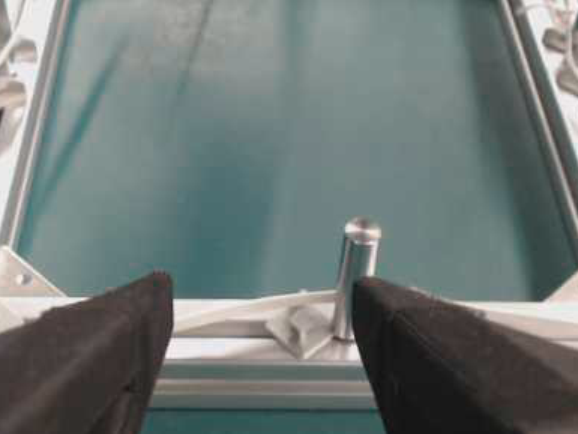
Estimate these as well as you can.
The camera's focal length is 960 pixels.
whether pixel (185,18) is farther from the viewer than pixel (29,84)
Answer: Yes.
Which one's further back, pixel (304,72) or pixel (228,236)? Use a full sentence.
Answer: Measured from the camera, the farther of pixel (304,72) and pixel (228,236) is pixel (304,72).
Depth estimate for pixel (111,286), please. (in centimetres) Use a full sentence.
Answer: Along the camera's viewing axis, pixel (111,286) is 39.2 cm out.
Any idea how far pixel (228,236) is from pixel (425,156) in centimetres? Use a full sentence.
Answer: The direct distance between pixel (228,236) and pixel (425,156) works out to 10.8 cm.
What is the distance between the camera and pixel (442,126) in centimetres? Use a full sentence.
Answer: From where the picture was taken, pixel (442,126) is about 47.8 cm away.
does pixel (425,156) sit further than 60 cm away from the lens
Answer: No.
